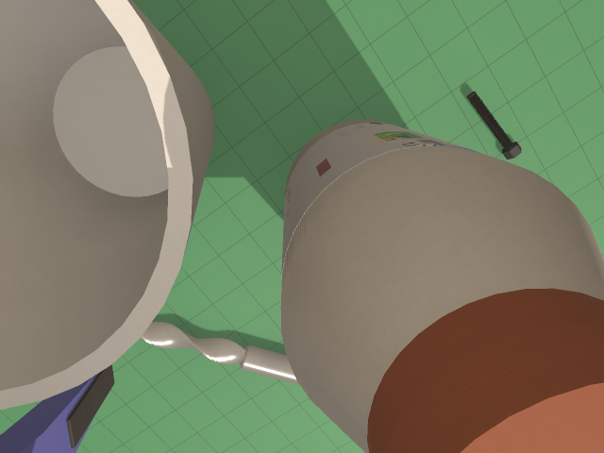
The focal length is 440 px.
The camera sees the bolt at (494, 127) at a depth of 133mm.
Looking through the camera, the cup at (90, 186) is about 132mm away.
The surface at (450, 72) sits 132mm from the camera.
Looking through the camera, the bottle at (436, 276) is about 45mm away.
